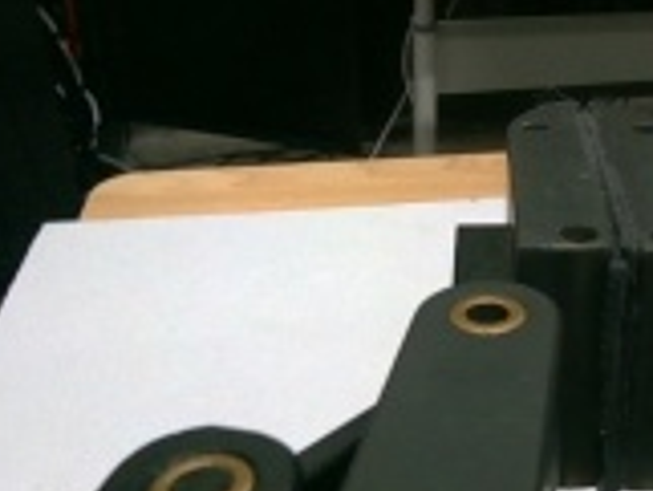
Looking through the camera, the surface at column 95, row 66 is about 205 centimetres away.
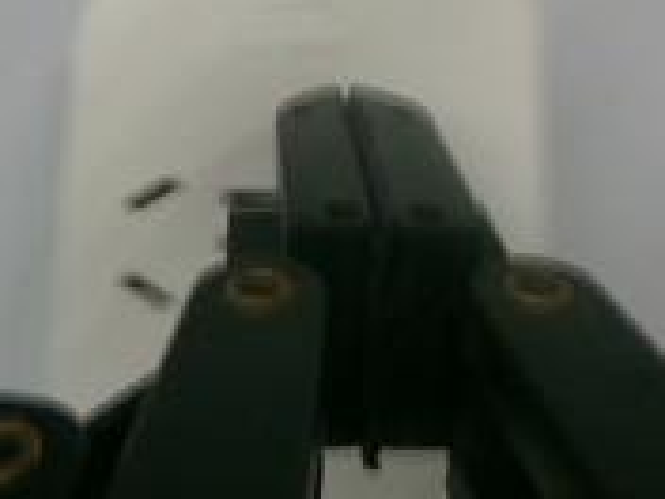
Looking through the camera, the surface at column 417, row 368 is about 8 centimetres away.
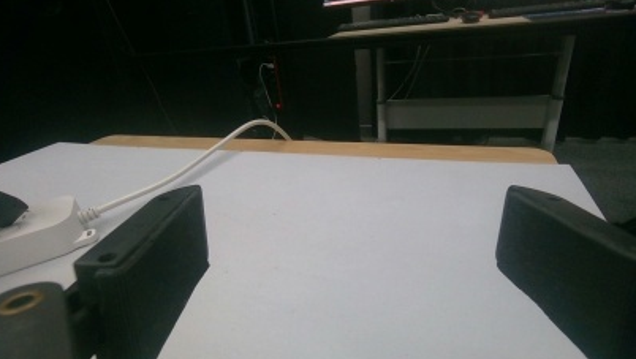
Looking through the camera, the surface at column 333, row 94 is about 206 centimetres away.
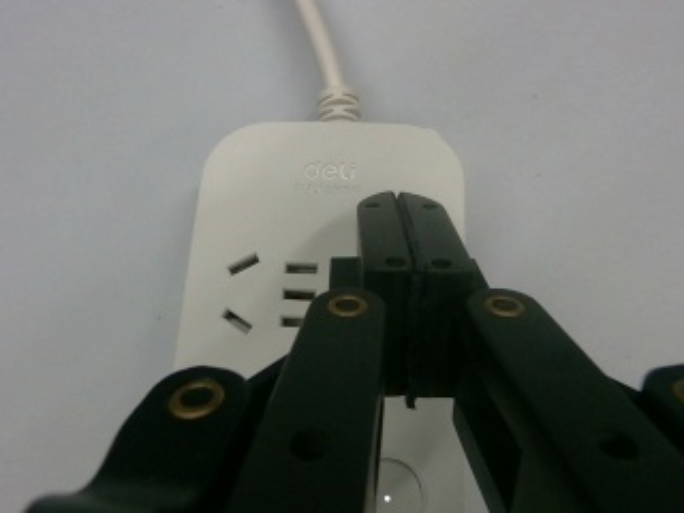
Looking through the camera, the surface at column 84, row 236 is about 16 centimetres away.
